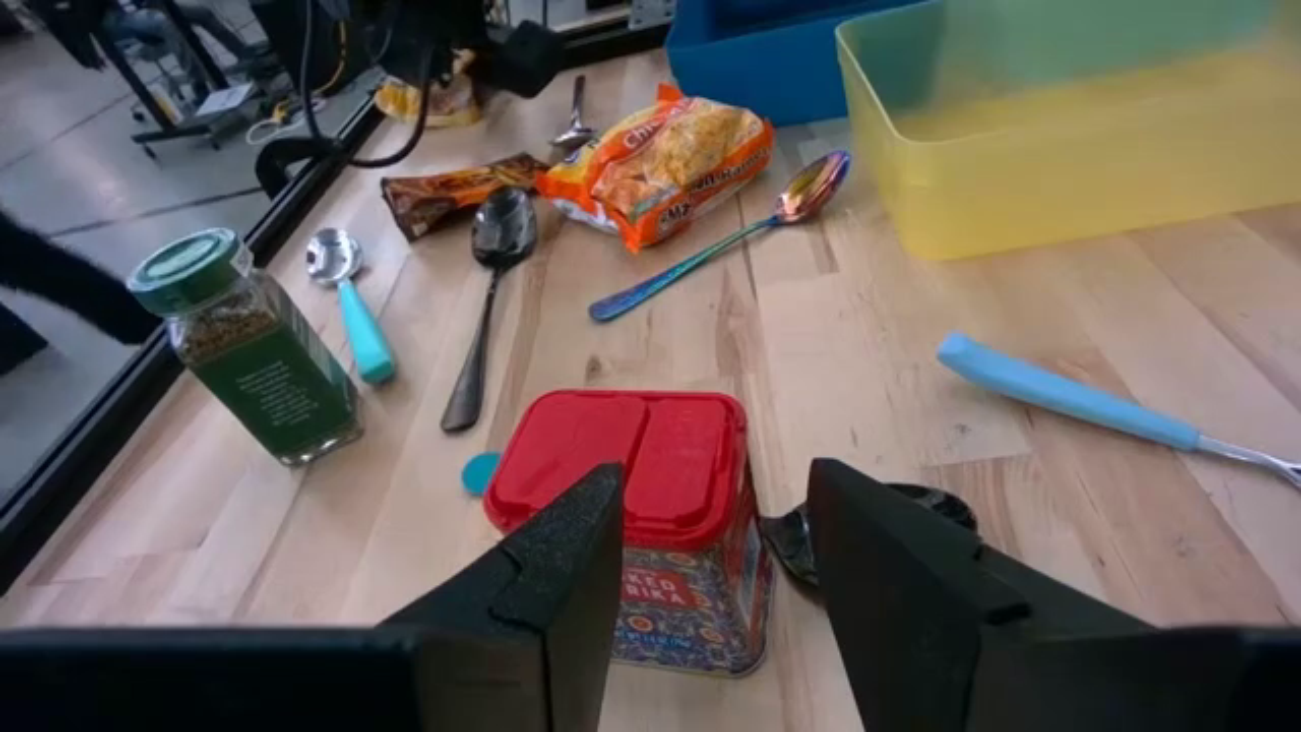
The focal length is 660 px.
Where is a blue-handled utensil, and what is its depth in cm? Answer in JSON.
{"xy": [986, 367], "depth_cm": 24.9}
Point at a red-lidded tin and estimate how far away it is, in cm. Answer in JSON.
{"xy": [698, 566], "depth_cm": 15.8}
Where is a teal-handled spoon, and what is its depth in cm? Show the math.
Position in the image: (816, 184)
Edges: (607, 320), (849, 165)
Apparent size = √((849 − 607)² + (320 − 165)²) = 287 px
Actual size ≈ 16.2 cm
Distance = focal length × actual size ÷ apparent size = 660 × 16.2 ÷ 287 = 37.3 cm
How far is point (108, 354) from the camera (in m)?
2.374
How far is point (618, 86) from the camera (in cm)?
61.2
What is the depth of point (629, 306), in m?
0.352
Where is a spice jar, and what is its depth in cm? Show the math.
Position in the image: (246, 342)
Edges: (171, 245), (328, 450)
Apparent size = √((328 − 171)² + (450 − 245)²) = 258 px
Actual size ≈ 11.1 cm
Distance = focal length × actual size ÷ apparent size = 660 × 11.1 ÷ 258 = 28.4 cm
